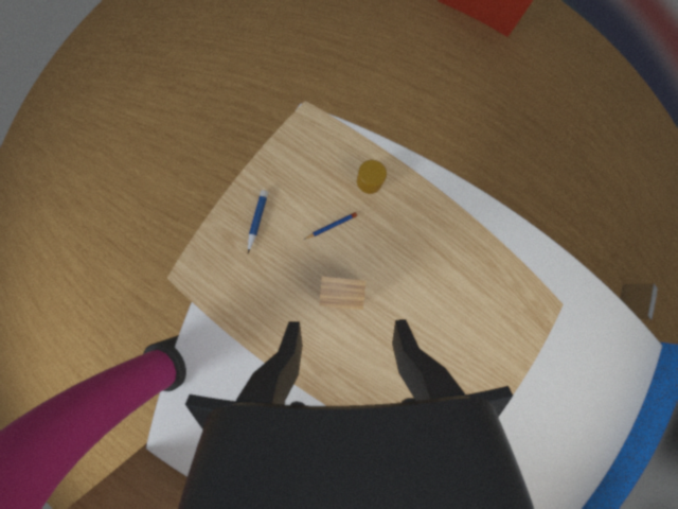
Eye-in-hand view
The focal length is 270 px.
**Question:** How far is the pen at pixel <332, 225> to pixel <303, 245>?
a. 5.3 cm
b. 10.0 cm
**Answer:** a

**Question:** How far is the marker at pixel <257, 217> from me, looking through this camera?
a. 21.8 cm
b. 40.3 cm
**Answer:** b

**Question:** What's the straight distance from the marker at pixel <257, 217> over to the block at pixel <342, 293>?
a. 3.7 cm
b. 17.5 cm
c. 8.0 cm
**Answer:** b

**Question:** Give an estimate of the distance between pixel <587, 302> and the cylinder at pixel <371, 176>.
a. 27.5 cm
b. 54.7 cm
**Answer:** b

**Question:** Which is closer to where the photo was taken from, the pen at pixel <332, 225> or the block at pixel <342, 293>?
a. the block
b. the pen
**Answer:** a

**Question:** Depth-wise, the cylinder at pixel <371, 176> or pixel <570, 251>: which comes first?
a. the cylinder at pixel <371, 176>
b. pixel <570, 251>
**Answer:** a

